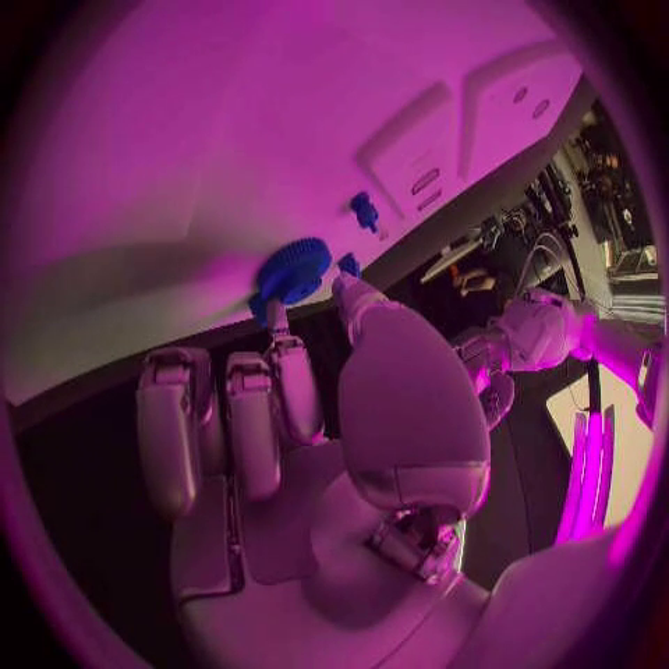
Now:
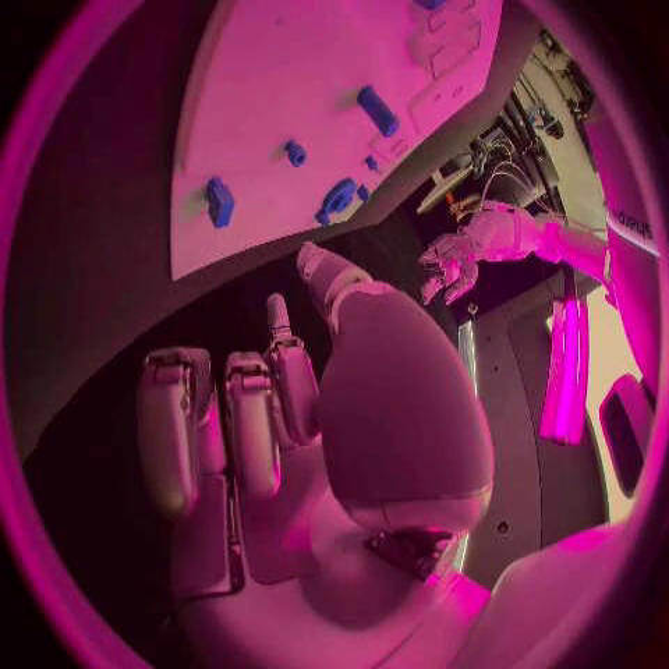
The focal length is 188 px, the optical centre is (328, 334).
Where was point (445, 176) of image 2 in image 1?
[453, 248]
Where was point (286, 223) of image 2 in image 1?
[178, 322]
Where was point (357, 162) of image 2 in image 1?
[329, 202]
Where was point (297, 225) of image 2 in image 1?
[212, 319]
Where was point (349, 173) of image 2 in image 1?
[310, 227]
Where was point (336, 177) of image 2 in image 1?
[272, 235]
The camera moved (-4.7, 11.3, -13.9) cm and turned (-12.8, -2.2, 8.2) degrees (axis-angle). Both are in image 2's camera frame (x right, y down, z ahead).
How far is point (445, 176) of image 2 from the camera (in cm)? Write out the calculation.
Match in image 1: (453, 248)
Lens distortion: too large to triangulate
Depth: about 117.0 cm
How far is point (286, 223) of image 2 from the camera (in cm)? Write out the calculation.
Match in image 1: (178, 322)
Lens distortion: too large to triangulate
Depth: about 25.3 cm
